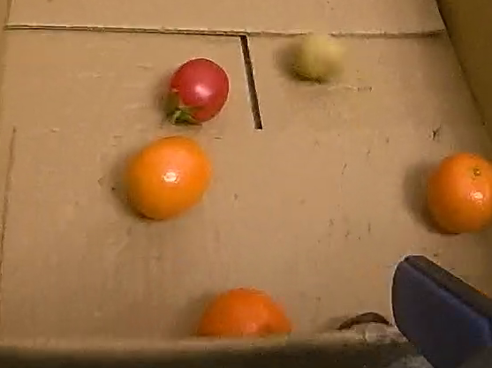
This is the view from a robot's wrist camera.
**Question:** Splitting the image with a vertical line between the red tomato at x=199, y=89 and the pale yellow fruit at x=318, y=56, is the red tomato at x=199, y=89 in the right or left part?
**Answer:** left

**Question:** To switch this shot from landscape to portrait, suppose you rotate it a quarter turn to the right, clockwise. Would the pale yellow fruit at x=318, y=56 then sit below or above the red tomato at x=199, y=89?
**Answer:** below

